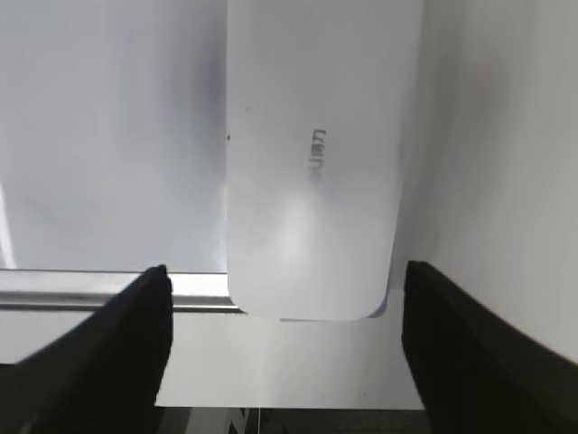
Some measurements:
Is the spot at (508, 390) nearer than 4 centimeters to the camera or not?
No.
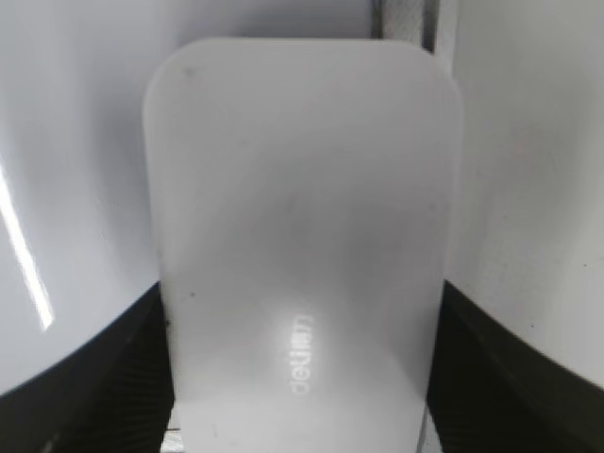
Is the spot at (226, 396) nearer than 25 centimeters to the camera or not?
Yes.
